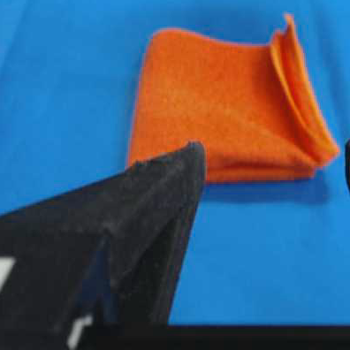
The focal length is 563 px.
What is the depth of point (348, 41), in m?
0.519
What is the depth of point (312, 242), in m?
0.378
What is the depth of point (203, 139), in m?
0.403
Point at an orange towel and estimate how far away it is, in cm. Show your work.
Location: (222, 107)
Opposite edges: (134, 116), (314, 94)
Span in the image = sqrt((314 - 134)**2 + (116 - 94)**2) = 181 px
True span ~ 13.6 cm
Distance = focal length * true span / span in the image = 563 * 13.6 / 181 = 42.3 cm
